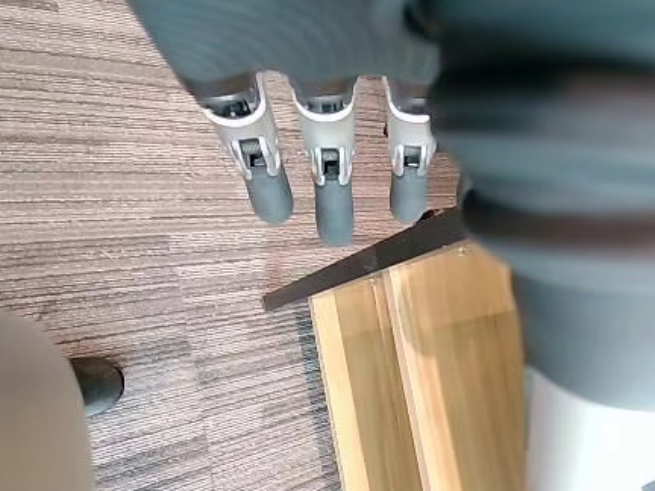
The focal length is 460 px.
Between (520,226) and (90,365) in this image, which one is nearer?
(520,226)

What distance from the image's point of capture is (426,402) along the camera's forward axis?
0.37 m

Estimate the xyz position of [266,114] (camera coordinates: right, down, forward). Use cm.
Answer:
(-1.7, -3.7, 13.9)

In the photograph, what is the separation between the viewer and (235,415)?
1.867 ft

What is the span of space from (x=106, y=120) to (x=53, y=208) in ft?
0.41

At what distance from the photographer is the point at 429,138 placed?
156 millimetres

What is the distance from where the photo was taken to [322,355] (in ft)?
1.77

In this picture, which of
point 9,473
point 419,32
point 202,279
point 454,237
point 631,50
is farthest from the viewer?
point 202,279

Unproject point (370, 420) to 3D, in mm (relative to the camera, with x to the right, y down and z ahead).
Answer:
(52, 214, 533)

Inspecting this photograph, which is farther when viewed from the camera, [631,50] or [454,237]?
[454,237]

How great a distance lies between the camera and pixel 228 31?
8.0 centimetres

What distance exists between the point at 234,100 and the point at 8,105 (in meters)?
0.54

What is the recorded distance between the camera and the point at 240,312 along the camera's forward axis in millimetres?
600

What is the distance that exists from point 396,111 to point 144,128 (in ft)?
1.73

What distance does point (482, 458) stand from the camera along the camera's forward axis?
1.172 feet

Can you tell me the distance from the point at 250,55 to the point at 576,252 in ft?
0.22

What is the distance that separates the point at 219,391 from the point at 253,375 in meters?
0.05

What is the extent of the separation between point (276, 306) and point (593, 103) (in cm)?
55.6

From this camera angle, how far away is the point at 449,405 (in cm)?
36.6

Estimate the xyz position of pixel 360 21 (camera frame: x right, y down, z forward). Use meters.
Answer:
(0.005, -0.032, 0.069)

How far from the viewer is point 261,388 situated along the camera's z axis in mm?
590

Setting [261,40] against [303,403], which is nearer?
[261,40]

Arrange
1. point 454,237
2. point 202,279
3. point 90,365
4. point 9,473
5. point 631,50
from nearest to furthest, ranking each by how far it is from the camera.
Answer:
point 631,50
point 9,473
point 454,237
point 90,365
point 202,279
